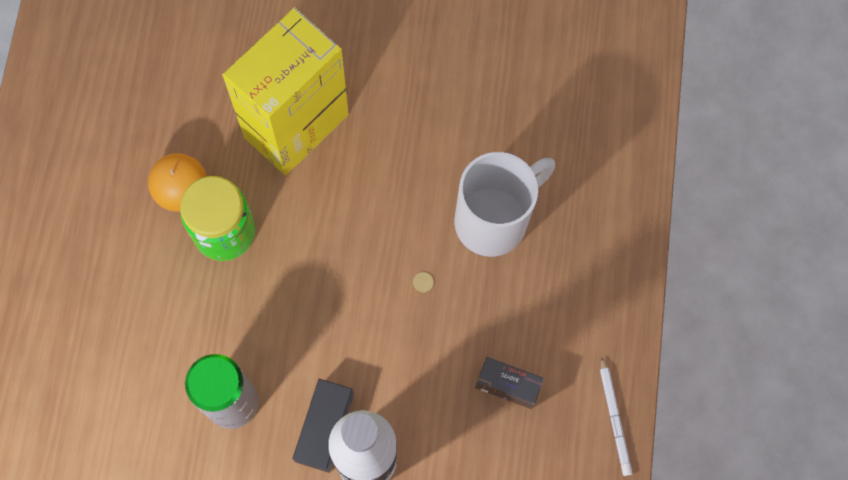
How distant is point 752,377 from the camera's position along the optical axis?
191.4 cm

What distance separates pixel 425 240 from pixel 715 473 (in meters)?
0.806

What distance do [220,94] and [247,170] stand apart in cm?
9.2

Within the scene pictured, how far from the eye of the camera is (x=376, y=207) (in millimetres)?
1305

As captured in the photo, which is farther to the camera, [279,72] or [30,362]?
[30,362]

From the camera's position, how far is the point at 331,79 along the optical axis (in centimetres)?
120.7

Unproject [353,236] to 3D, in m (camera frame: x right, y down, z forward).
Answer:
(-0.074, -0.004, 1.296)

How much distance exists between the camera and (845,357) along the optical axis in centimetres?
192.5

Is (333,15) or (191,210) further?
(333,15)

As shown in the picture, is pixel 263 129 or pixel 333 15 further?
pixel 333 15

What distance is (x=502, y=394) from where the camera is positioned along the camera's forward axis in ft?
4.037

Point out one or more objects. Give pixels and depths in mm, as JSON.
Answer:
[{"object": "box", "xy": [509, 383], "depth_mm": 1217}, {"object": "block", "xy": [321, 424], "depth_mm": 1202}]

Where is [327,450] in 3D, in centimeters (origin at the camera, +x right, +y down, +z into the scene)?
(-9.3, 20.3, 119.5)

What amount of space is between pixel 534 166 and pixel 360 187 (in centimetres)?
19.9

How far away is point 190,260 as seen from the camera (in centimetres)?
128.5

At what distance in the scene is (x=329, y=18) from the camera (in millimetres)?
1363

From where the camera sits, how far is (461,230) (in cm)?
126.5

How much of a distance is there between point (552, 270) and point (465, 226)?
11.6 cm
